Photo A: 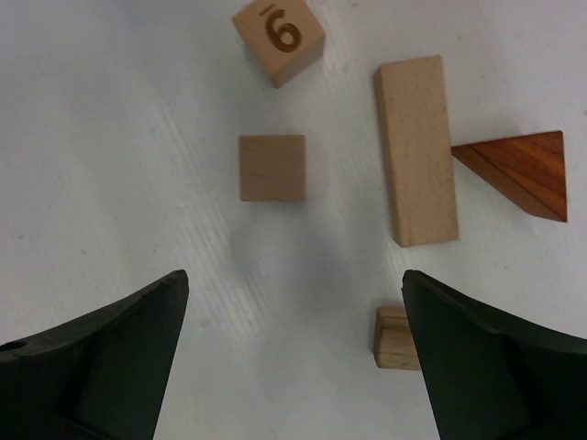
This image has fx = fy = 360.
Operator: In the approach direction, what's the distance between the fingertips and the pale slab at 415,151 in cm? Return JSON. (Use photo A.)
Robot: {"estimate_cm": 5.8}
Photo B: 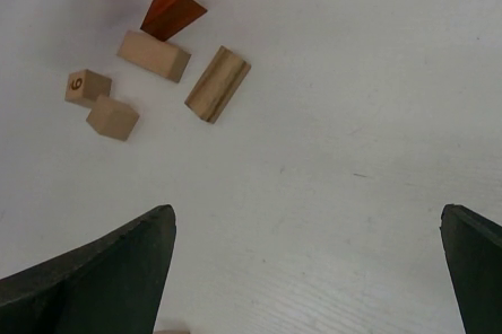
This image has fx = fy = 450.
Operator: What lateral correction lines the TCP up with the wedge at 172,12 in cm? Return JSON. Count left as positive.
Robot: {"left_cm": 12.8}
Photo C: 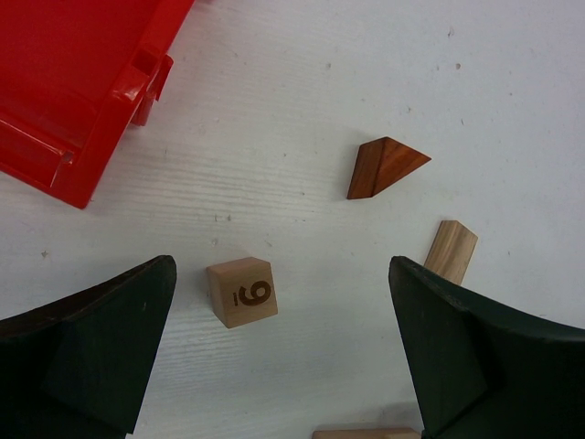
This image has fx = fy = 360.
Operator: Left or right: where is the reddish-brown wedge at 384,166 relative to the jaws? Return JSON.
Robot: {"estimate": "right"}
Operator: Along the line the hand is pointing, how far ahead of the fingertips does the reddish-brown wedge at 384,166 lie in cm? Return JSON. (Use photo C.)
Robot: {"estimate_cm": 9.9}
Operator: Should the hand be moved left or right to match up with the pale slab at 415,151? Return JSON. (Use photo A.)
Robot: {"estimate": "right"}
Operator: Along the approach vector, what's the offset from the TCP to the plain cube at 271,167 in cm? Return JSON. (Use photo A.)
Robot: {"estimate_cm": 4.3}
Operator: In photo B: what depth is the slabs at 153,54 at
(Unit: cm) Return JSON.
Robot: {"estimate_cm": 41.4}
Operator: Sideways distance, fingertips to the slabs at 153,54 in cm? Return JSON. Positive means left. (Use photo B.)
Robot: {"left_cm": 14.9}
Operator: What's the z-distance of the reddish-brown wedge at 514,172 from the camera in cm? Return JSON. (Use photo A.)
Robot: {"estimate_cm": 16.1}
